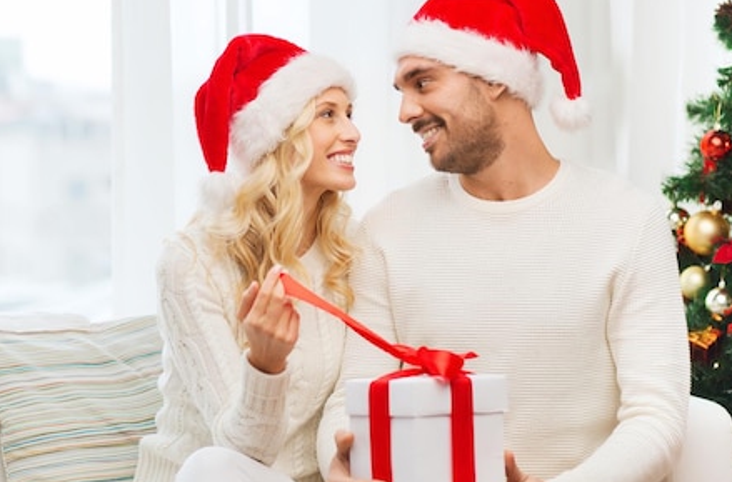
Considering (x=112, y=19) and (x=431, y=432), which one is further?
(x=112, y=19)

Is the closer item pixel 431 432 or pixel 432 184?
pixel 431 432

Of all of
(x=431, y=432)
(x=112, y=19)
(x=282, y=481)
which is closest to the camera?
(x=431, y=432)

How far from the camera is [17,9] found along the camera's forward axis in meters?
3.47

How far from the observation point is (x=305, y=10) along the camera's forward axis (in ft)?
11.8

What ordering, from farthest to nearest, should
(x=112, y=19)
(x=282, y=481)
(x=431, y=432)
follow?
(x=112, y=19) → (x=282, y=481) → (x=431, y=432)

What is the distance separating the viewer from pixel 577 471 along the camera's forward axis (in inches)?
86.8

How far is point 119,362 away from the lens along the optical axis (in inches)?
109

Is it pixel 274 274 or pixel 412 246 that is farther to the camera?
pixel 412 246

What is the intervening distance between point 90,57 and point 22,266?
527 mm

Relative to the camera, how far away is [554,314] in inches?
92.4

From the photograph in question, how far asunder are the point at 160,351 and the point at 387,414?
38.6 inches

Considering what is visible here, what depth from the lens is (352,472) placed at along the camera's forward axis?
203cm

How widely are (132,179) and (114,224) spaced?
0.38ft

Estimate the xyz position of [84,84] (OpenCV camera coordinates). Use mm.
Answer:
(-680, -378, 3531)

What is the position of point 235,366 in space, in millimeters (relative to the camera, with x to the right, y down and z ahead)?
(-206, 198, 2327)

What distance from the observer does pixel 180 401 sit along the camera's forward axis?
8.09ft

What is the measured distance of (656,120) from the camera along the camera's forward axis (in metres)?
3.84

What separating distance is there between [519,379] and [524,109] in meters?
0.48

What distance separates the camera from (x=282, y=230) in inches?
95.2

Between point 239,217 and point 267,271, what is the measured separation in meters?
0.10

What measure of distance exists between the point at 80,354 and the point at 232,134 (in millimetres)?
563

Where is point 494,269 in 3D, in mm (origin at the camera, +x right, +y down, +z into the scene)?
(209, 46, 2392)
